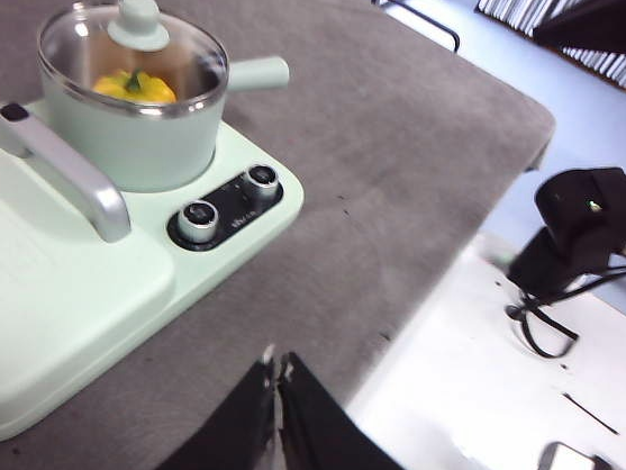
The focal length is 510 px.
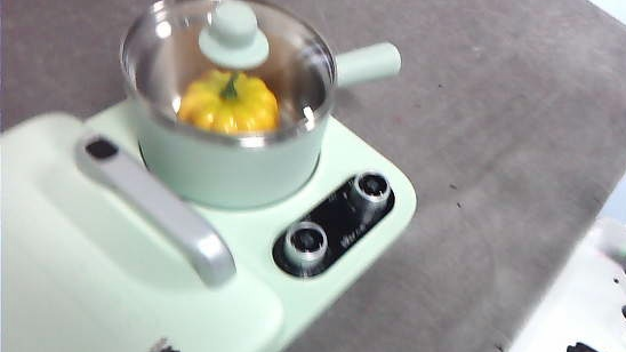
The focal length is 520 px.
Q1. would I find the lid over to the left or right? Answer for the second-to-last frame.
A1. left

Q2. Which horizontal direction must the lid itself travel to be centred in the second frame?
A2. right

